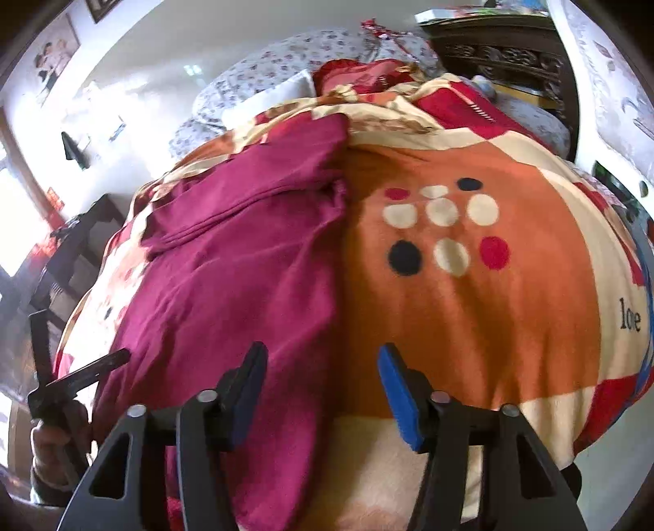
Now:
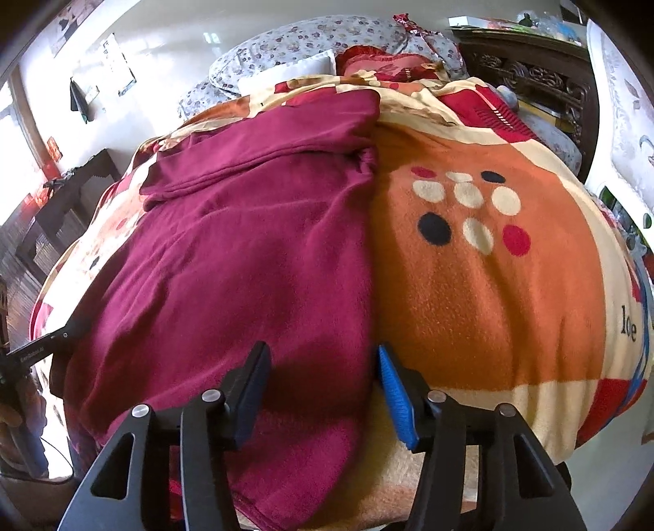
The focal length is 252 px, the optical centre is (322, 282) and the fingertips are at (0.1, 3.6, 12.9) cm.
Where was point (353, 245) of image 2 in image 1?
[325, 288]
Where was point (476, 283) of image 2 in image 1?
[447, 310]
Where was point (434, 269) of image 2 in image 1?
[402, 303]
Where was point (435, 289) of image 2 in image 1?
[404, 324]
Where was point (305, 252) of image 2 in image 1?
[283, 298]
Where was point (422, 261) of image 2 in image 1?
[391, 296]
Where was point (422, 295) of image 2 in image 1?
[390, 333]
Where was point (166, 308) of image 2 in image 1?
[174, 358]
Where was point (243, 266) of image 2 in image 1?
[233, 315]
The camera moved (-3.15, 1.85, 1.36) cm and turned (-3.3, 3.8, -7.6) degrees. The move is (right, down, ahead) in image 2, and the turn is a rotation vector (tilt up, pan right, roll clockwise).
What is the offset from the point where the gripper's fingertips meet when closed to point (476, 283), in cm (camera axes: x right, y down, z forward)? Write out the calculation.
Match in image 1: (447, 310)
Lens distortion: too large to triangulate
Estimated depth ≈ 14.3 cm
Right of the camera ≈ 10.1 cm
Down from the camera ≈ 0.1 cm
Offset = (right, down, depth) − fingertips = (10.1, 0.1, 14.3) − (0.1, 3.6, 12.9) = (10.0, -3.5, 1.4) cm
Would the fingertips close on that exact spot? no
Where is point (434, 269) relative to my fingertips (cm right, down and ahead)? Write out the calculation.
Match in image 1: (402, 303)
Lens distortion: too large to triangulate
Estimated depth ≈ 15.1 cm
Right of the camera ≈ 7.2 cm
Down from the camera ≈ -0.8 cm
Offset = (right, down, depth) − fingertips = (7.2, -0.8, 15.1) − (0.1, 3.6, 12.9) = (7.1, -4.4, 2.2) cm
Would the fingertips close on that exact spot? no
